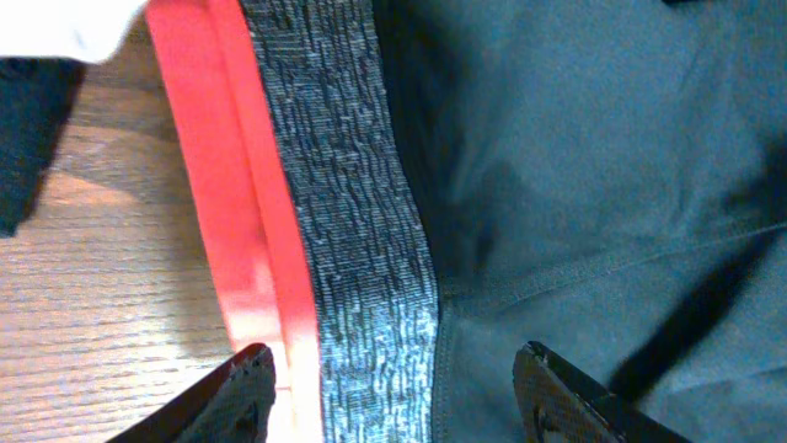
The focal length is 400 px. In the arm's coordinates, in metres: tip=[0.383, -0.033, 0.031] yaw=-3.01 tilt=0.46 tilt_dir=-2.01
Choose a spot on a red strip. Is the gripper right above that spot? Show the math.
Red strip: at (198, 26)
Where the gripper would land: (378, 339)
Gap right in the picture ≈ -0.046 m
Gap up in the picture ≈ 0.084 m
Picture right, in the arm's axes = (cos(yaw), sin(yaw)) = (cos(-3.01), sin(-3.01)) = (-0.991, -0.131)
Picture up, in the arm's axes = (-sin(yaw), cos(yaw)) = (0.131, -0.991)
Move = gap right × picture right + gap up × picture up = -0.046 × (-0.991, -0.131) + 0.084 × (0.131, -0.991) = (0.057, -0.077) m
Target = tip + move = (0.383, -0.033) + (0.057, -0.077) = (0.440, -0.110) m
Length of the move = √(0.057² + (-0.077)²) = 0.096 m
Lined up (within 0.02 m)? 0.096 ≥ 0.02, so no
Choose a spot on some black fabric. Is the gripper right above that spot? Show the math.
Black fabric: at (312, 36)
Where the gripper would land: (378, 339)
Gap right in the picture ≈ -0.017 m
Gap up in the picture ≈ 0.083 m
Picture right, in the arm's axes = (cos(yaw), sin(yaw)) = (cos(-3.01), sin(-3.01)) = (-0.991, -0.131)
Picture up, in the arm's axes = (-sin(yaw), cos(yaw)) = (0.131, -0.991)
Move = gap right × picture right + gap up × picture up = -0.017 × (-0.991, -0.131) + 0.083 × (0.131, -0.991) = (0.028, -0.080) m
Target = tip + move = (0.383, -0.033) + (0.028, -0.080) = (0.411, -0.113) m
Length of the move = √(0.028² + (-0.080)²) = 0.085 m
Lined up (within 0.02 m)? 0.085 ≥ 0.02, so no
